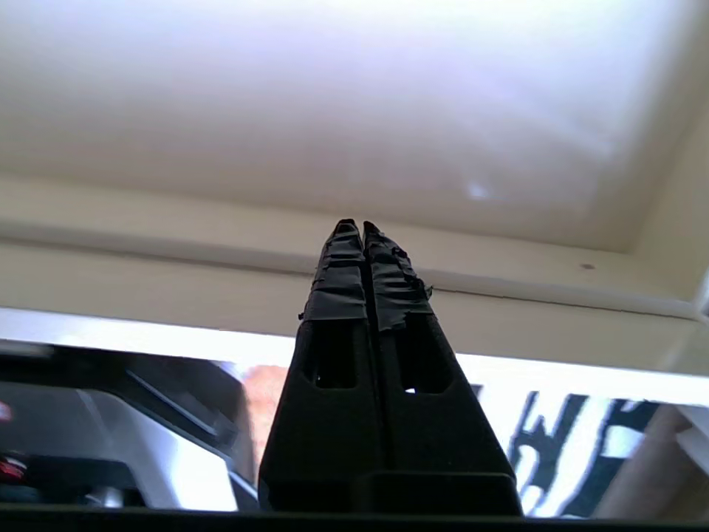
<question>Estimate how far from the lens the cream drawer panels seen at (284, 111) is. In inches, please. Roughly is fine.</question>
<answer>About 11 inches.</answer>
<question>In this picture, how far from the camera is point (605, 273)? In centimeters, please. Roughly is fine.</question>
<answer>30 centimeters from the camera.</answer>
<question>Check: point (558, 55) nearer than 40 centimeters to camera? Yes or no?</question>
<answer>yes</answer>
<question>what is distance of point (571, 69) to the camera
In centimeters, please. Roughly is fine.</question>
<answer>Close to 28 centimeters.</answer>
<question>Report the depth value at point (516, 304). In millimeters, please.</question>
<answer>Roughly 272 millimeters from the viewpoint.</answer>
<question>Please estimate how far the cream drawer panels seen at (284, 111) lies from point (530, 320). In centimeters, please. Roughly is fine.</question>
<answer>Approximately 18 centimeters.</answer>
